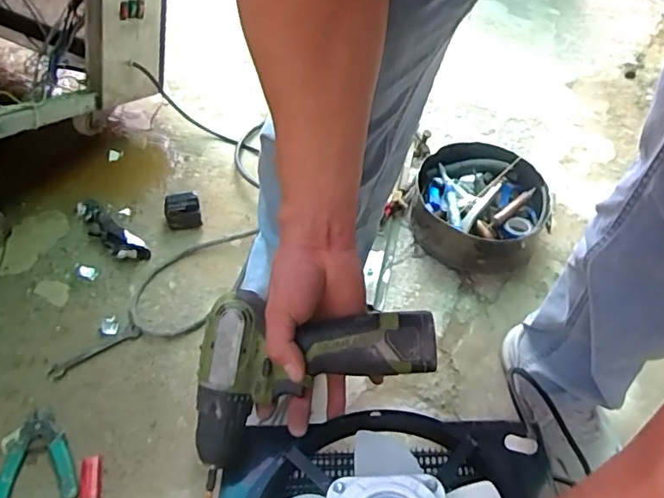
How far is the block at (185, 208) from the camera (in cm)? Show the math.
Edges: (183, 192), (183, 230)
True size ≈ 6.8 cm
Apparent size = 230 - 192 = 38 px
Focal length ≈ 540 px
Depth = focal length · true size / apparent size = 540 · 6.8 / 38 = 96.6 cm
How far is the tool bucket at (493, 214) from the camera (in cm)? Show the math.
Edges: (410, 207), (552, 207)
True size ≈ 25.3 cm
Apparent size = 552 - 410 = 142 px
Depth = focal length · true size / apparent size = 540 · 25.3 / 142 = 96.2 cm
